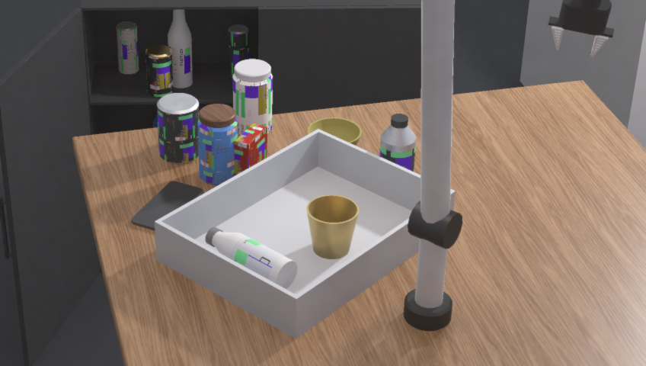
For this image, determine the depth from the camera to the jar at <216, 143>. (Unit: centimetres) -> 236 cm or so.
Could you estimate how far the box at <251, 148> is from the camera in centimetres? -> The box at <251, 148> sits about 238 cm away.
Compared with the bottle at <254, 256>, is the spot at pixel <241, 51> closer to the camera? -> No.
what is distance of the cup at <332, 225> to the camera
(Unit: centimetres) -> The camera is 218 cm from the cup at <332, 225>.
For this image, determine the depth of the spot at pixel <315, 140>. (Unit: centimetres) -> 243 cm.
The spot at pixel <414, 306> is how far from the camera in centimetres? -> Roughly 208 cm from the viewpoint.
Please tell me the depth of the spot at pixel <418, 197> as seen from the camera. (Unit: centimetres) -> Around 233 cm.
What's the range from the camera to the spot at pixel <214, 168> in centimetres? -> 239 cm from the camera.
